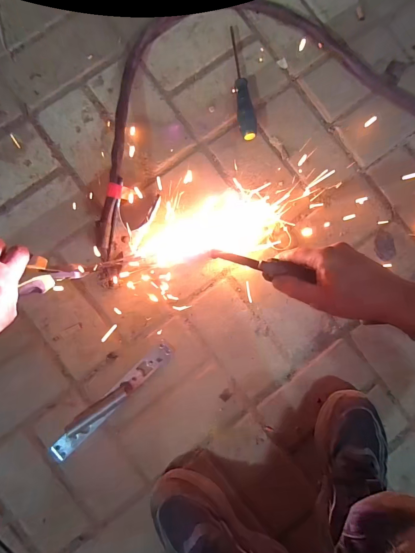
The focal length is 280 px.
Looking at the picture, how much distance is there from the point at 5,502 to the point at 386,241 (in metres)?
0.75

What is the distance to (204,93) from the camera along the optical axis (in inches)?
18.57

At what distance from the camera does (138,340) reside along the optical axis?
1.491 ft

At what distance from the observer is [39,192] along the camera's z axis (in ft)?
1.48

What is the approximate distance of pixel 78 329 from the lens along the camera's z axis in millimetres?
450

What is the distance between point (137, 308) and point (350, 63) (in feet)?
1.80

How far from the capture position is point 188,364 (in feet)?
1.50

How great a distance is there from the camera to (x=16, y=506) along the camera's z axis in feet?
1.42

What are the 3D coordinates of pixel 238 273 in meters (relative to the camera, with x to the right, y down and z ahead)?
(0.052, -0.004, 0.466)

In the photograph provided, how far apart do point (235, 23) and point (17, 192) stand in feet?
1.52

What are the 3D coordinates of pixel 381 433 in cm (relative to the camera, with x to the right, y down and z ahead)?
(26.8, 24.2, 43.0)

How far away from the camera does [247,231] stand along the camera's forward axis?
471 mm

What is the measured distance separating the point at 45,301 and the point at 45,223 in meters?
0.13

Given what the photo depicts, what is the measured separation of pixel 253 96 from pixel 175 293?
36.1cm

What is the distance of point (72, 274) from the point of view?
15.22 inches

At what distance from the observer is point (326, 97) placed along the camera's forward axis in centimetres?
48.0

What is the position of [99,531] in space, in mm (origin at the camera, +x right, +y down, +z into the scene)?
(-172, 407, 446)

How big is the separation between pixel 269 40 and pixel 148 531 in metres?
0.84
